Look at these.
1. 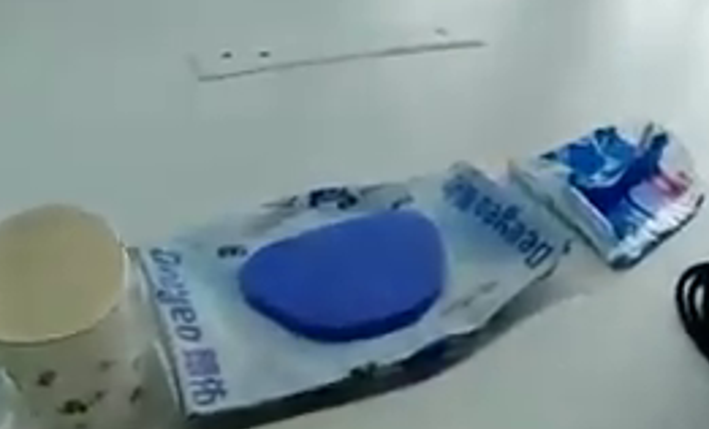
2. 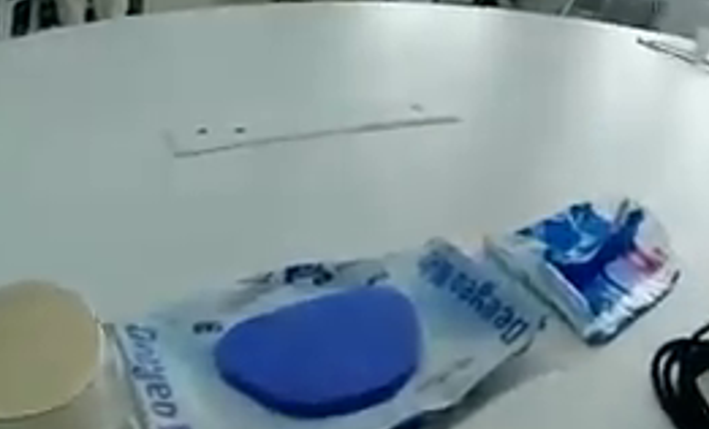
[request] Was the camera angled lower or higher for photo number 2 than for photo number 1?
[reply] higher
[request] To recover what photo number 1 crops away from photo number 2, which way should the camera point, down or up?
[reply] up
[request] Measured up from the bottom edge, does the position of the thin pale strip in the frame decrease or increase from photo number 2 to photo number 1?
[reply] increase
